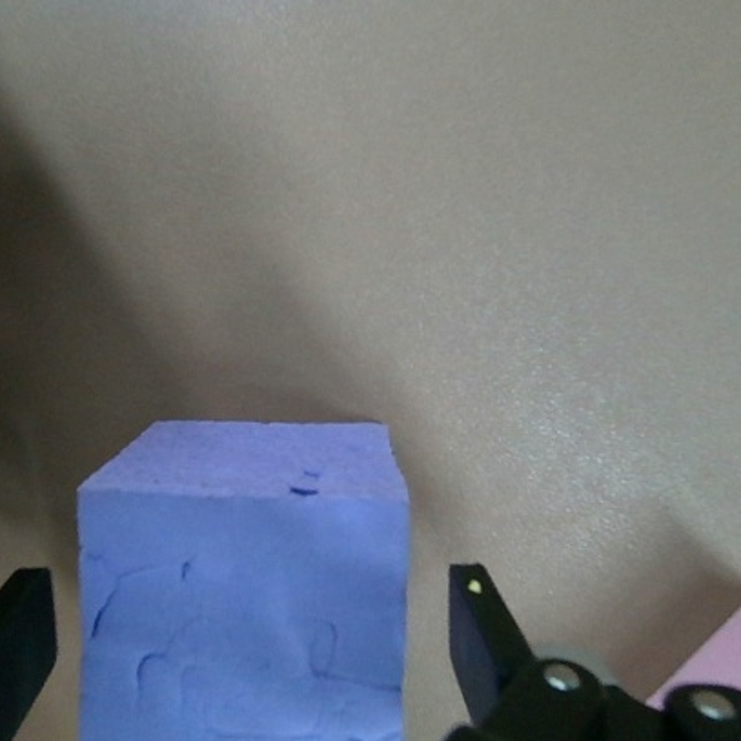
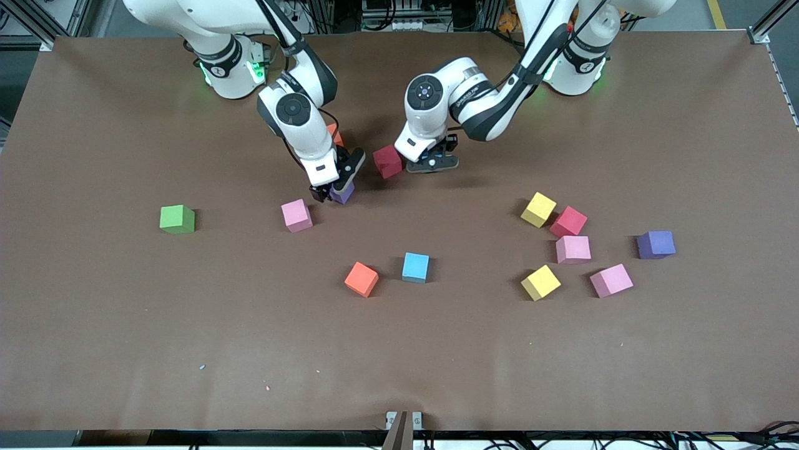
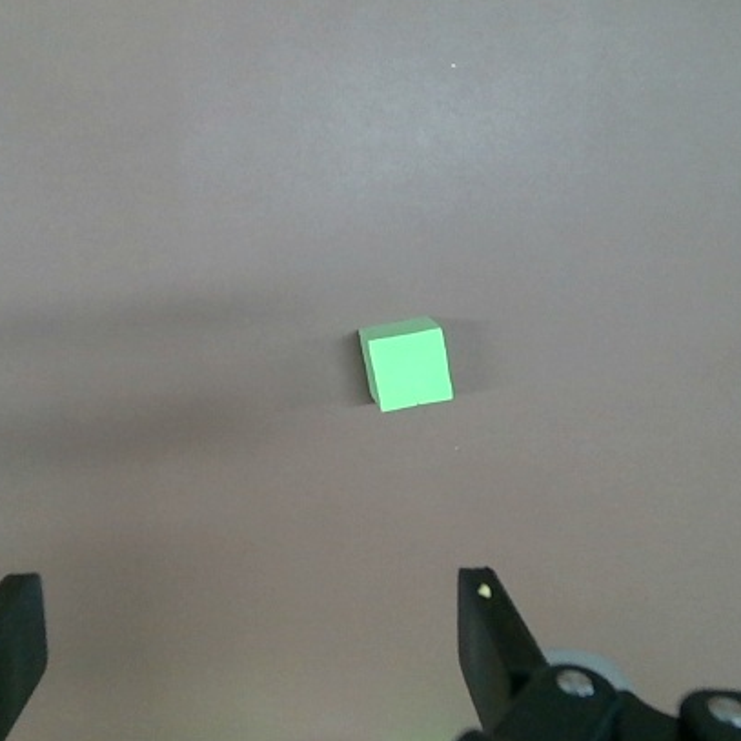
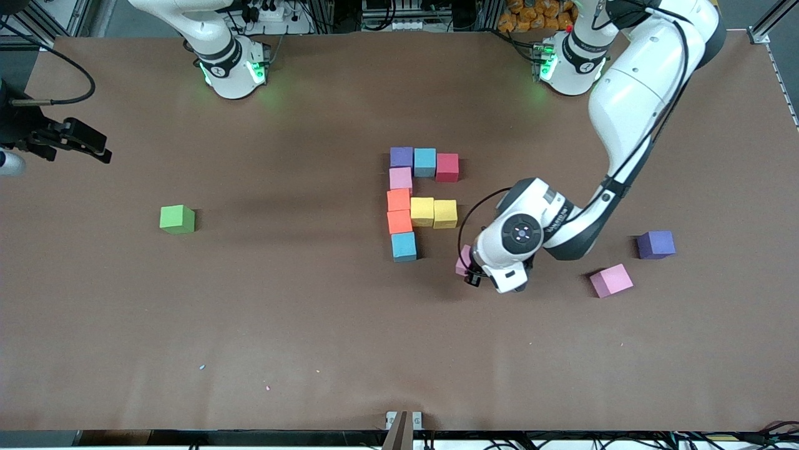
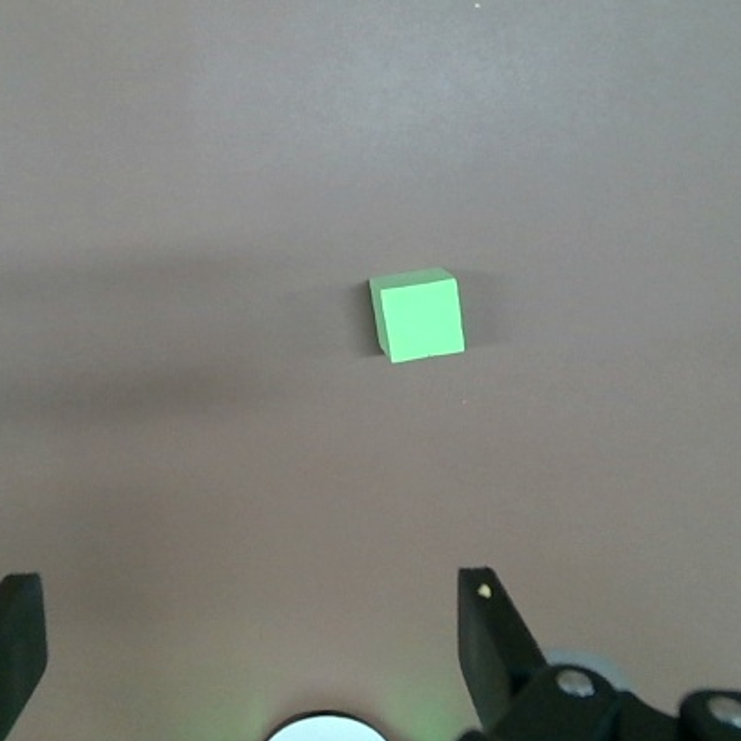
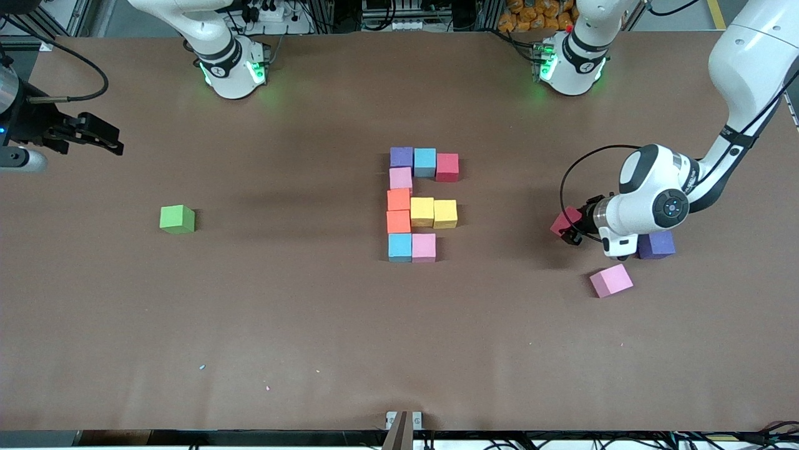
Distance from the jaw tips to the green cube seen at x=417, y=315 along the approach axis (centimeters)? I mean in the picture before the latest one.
38.6 cm forward.

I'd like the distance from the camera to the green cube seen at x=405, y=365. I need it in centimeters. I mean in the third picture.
It's roughly 55.6 cm from the lens.

